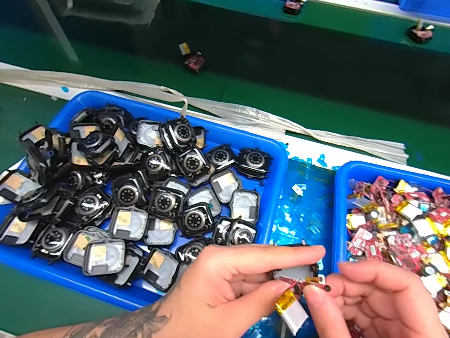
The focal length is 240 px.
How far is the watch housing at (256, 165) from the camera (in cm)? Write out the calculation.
Edges: (236, 159), (269, 166)
True span ≈ 4.8 cm
Apparent span = sqrt((269 - 236)^2 + (166 - 159)^2) = 34 px
Depth = focal length * true span / apparent span = 240 * 4.8 / 34 = 33.9 cm
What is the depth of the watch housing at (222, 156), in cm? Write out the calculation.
Edges: (210, 163), (232, 151)
True span ≈ 3.7 cm
Apparent span = sqrt((232 - 210)^2 + (163 - 151)^2) = 25 px
Depth = focal length * true span / apparent span = 240 * 3.7 / 25 = 35.5 cm
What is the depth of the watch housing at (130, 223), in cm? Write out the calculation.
Edges: (109, 223), (147, 223)
True span ≈ 4.6 cm
Apparent span = 147 - 109 = 38 px
Depth = focal length * true span / apparent span = 240 * 4.6 / 38 = 29.1 cm
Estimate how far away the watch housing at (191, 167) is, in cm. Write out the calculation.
Edges: (187, 150), (204, 176)
True span ≈ 4.4 cm
Apparent span = sqrt((204 - 187)^2 + (176 - 150)^2) = 31 px
Depth = focal length * true span / apparent span = 240 * 4.4 / 31 = 34.1 cm
